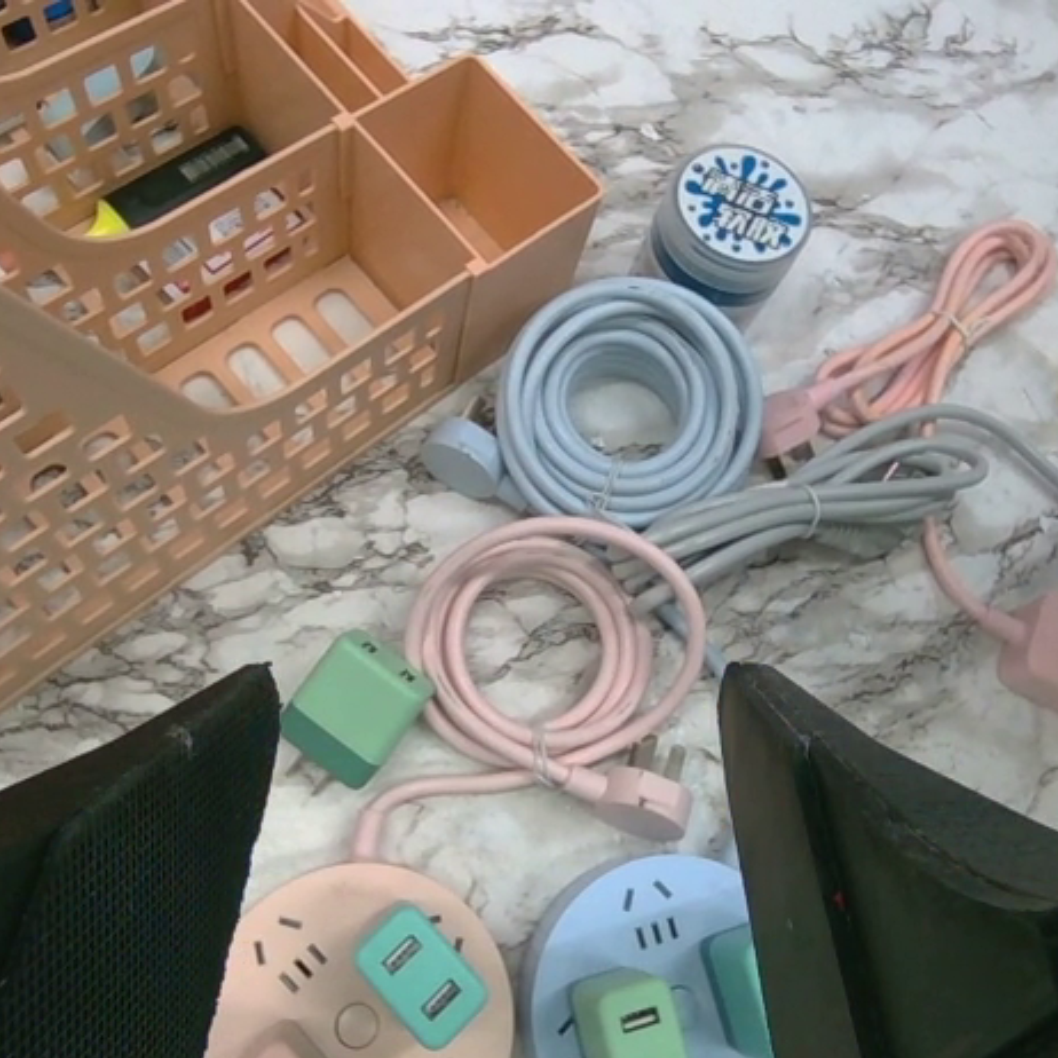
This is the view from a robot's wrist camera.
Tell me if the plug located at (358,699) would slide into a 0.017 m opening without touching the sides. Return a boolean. False
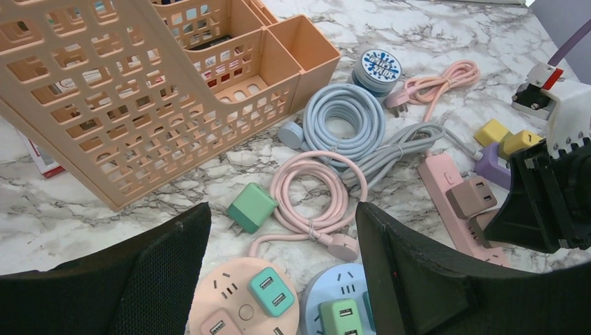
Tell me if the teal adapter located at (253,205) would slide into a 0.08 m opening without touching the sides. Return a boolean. True
